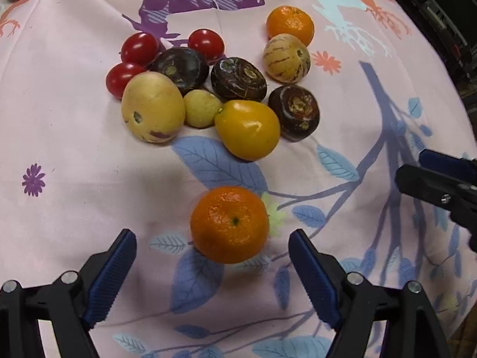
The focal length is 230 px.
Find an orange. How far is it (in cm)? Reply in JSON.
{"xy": [229, 219], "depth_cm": 11.6}
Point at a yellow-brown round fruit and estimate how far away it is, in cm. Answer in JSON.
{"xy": [152, 101], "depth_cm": 12.3}
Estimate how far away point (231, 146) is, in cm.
14.2
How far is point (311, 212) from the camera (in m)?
0.153
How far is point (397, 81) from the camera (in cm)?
20.4
